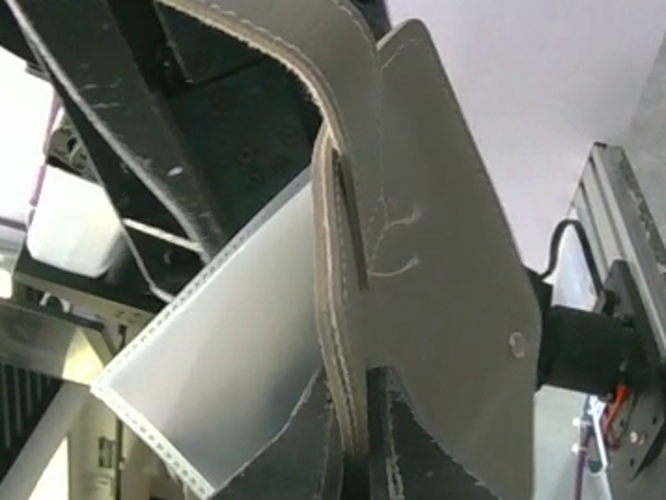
From the viewpoint of this shot, is pixel [206, 73] under 50 centimeters away? yes
If I drew a straight line from pixel [269, 181] to pixel [612, 472], how long would it be? Report lengths in centimeters. Tell me briefly. 44.8 centimeters
Which is nearer to us in this shot, pixel [584, 290] or pixel [601, 452]? Tell me briefly. Pixel [601, 452], I think.
Is pixel [513, 316] at a shallower depth than pixel [4, 256]? yes
Is the separation between pixel [612, 472] and the camera under 80 centimeters? yes
